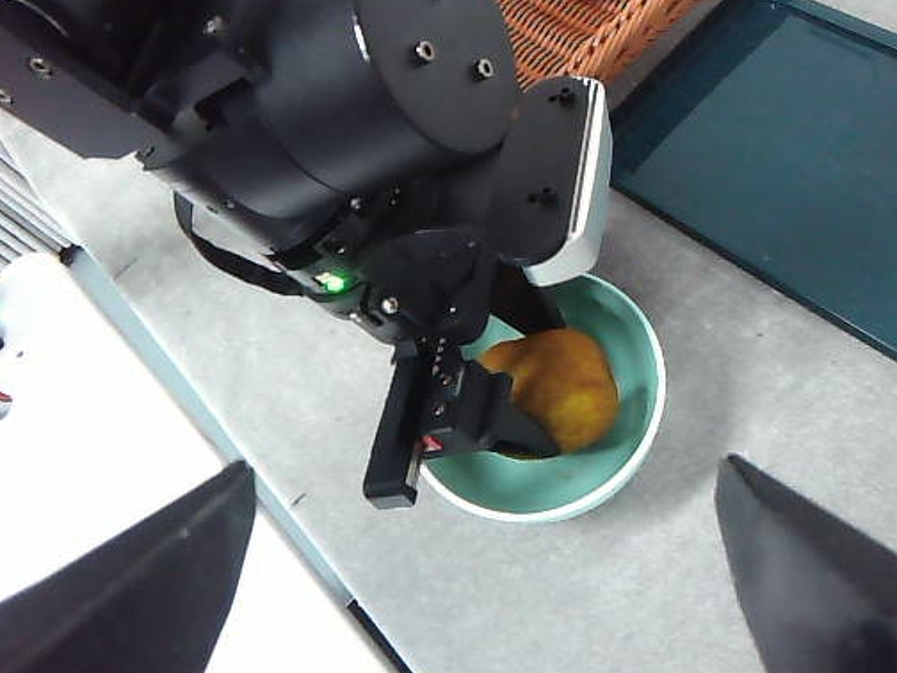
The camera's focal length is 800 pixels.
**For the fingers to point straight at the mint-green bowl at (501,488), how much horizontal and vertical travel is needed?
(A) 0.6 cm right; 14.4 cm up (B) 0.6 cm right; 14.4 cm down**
(B) 0.6 cm right; 14.4 cm down

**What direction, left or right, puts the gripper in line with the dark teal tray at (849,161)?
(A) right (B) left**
(A) right

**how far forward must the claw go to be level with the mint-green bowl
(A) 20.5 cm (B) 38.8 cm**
(A) 20.5 cm

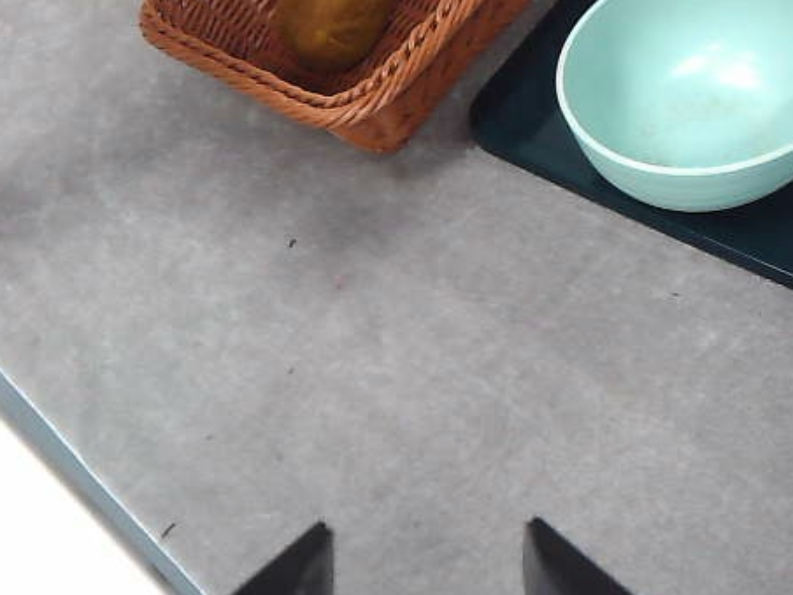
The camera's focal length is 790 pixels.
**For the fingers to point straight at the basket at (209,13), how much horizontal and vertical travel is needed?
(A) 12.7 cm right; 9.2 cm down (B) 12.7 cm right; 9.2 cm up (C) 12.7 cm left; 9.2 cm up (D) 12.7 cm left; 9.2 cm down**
(C) 12.7 cm left; 9.2 cm up

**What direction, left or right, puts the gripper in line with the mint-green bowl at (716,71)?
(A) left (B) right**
(B) right

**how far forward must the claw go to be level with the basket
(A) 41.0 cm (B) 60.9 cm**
(A) 41.0 cm

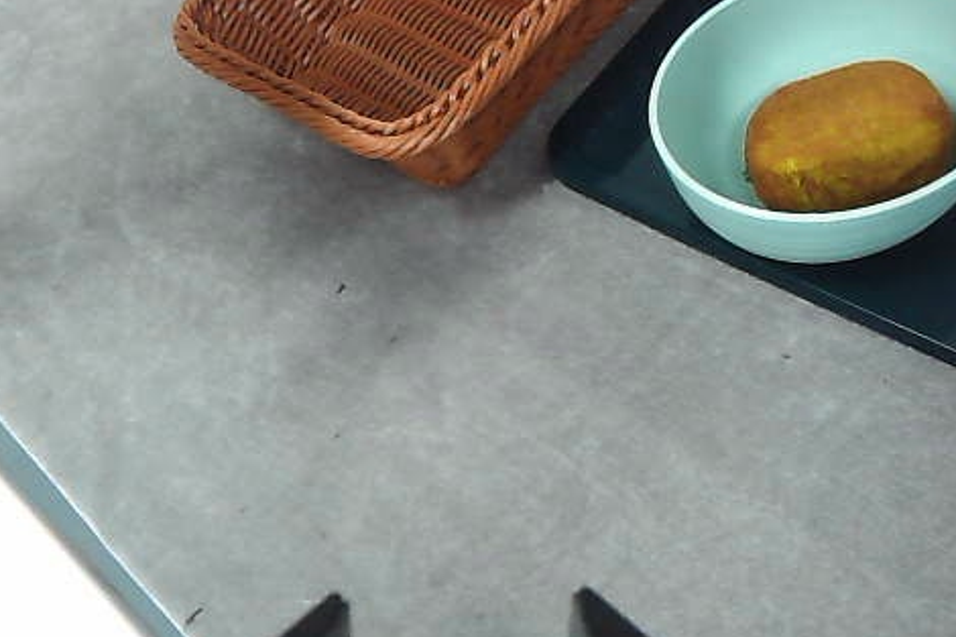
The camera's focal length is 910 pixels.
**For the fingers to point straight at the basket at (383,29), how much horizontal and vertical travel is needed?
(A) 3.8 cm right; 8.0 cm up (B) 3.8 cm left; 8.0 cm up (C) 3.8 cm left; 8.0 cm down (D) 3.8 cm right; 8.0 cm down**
(B) 3.8 cm left; 8.0 cm up

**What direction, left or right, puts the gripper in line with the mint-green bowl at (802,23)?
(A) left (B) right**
(B) right

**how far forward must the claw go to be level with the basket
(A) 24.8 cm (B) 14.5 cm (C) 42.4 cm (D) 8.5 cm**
(C) 42.4 cm

